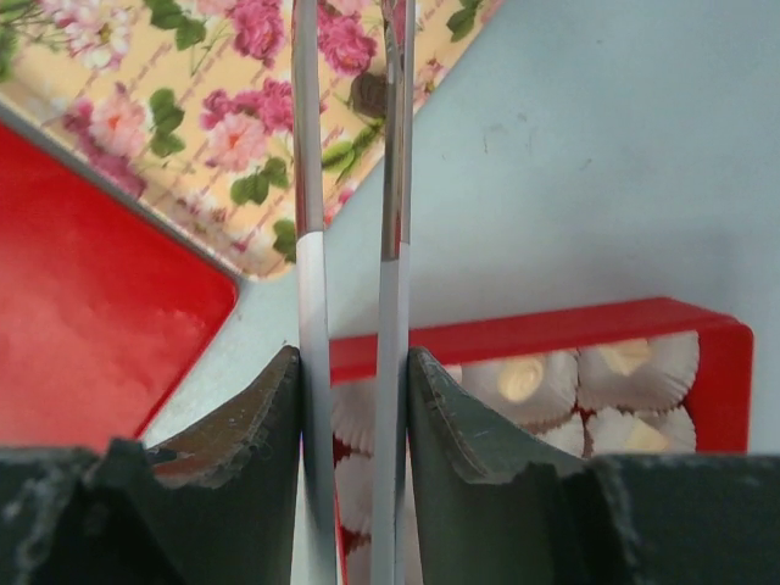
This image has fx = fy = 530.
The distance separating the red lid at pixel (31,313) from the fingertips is 248 mm.
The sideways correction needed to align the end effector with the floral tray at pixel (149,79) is 113 mm left.
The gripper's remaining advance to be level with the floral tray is 191 mm.
